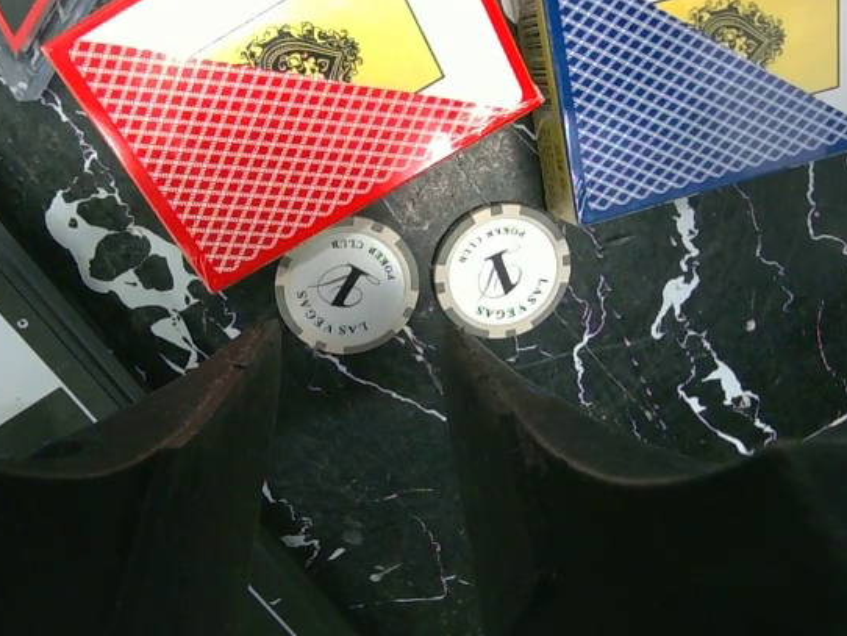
1. Is the thin poker chip at (500,267) on the left or right of the gripper as seen in the photo?
1. right 2. left
1.
2. What's the along-axis gap between the gripper tips and the thin poker chip at (500,267)?
1. 0.029 metres 2. 0.057 metres 3. 0.113 metres
1.
